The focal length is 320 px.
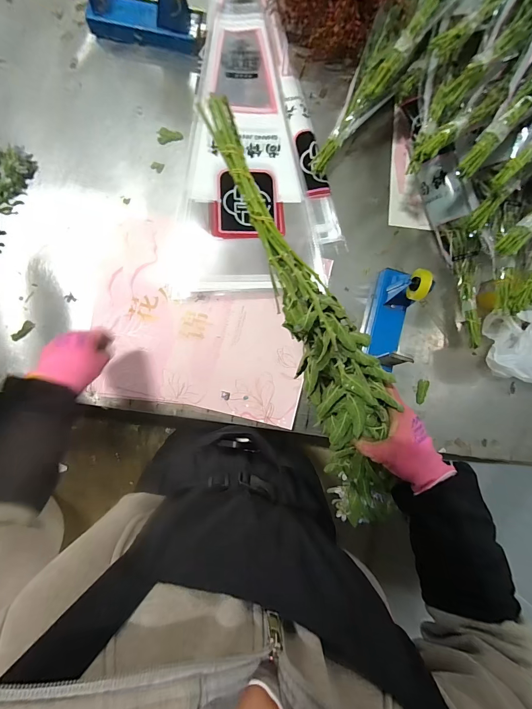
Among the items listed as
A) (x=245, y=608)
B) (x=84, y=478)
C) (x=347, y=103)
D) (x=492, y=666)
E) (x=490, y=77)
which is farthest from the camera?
(x=84, y=478)

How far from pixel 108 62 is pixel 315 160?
0.46m

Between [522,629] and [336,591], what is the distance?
0.24 meters

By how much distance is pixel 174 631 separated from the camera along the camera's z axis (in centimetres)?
19.5

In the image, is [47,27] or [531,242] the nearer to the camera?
[531,242]

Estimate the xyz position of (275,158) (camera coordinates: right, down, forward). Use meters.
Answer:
(0.020, -0.391, 0.641)

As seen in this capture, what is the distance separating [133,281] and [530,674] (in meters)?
0.76

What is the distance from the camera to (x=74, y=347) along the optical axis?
43.9 centimetres

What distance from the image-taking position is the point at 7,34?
24.43 inches

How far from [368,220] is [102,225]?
0.56m

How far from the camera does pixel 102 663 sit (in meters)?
0.17

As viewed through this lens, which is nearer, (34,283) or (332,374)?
(332,374)

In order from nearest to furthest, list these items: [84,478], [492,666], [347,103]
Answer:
[492,666]
[347,103]
[84,478]

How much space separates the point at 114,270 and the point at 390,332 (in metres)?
0.55

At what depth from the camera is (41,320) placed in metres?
0.61

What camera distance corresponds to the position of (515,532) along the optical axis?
0.71 m

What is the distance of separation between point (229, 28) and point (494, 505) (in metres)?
1.17

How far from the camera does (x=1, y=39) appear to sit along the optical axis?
2.023 ft

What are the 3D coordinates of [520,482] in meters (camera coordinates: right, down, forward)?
(0.550, 0.276, 0.691)

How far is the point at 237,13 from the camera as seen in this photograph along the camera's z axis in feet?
2.09

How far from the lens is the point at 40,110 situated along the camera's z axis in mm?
626

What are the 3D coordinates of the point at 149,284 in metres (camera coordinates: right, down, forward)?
(-0.227, -0.136, 0.624)

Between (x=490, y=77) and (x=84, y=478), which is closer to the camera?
(x=490, y=77)
